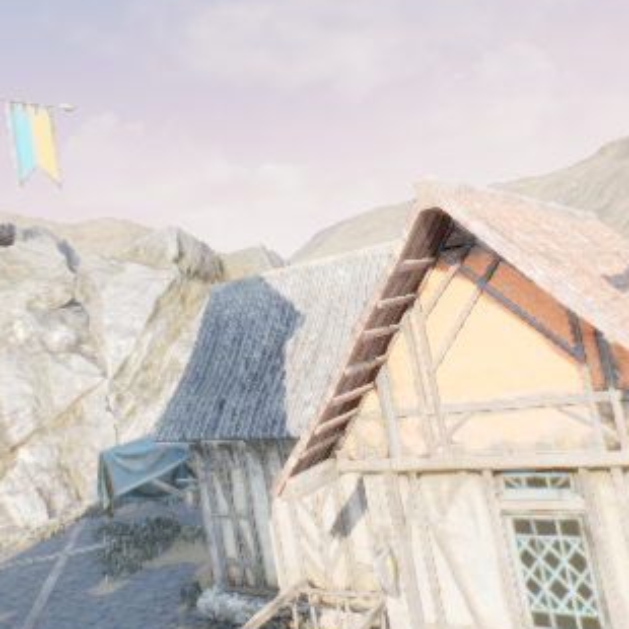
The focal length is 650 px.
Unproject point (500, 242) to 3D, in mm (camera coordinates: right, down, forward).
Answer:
(1690, -690, 6062)

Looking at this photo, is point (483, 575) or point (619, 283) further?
point (619, 283)

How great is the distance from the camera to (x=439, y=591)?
7.95 m

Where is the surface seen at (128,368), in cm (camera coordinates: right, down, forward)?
(-991, 272, 3411)

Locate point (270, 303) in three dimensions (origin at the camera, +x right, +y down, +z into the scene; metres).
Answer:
(-0.96, -0.29, 13.73)

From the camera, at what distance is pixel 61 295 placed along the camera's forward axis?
38602mm

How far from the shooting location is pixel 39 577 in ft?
55.8

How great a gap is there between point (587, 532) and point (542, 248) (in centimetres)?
295

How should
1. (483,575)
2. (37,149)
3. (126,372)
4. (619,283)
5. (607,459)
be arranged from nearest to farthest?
(37,149), (607,459), (483,575), (619,283), (126,372)

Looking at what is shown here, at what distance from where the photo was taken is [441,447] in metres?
7.58

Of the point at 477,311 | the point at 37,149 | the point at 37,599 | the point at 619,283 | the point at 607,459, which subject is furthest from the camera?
the point at 37,599

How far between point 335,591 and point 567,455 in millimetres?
5217

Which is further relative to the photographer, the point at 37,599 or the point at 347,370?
the point at 37,599

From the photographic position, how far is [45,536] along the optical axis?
825 inches

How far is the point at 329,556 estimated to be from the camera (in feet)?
38.1

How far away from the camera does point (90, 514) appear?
22.6 metres

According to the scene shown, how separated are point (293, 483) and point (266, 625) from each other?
18.0 ft

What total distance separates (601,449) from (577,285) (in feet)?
5.48

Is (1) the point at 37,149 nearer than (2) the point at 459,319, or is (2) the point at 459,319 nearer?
(1) the point at 37,149

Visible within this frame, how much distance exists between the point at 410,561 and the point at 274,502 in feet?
14.8

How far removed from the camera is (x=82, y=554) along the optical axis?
18332mm

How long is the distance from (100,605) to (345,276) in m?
8.93

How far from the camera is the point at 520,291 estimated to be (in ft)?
22.8
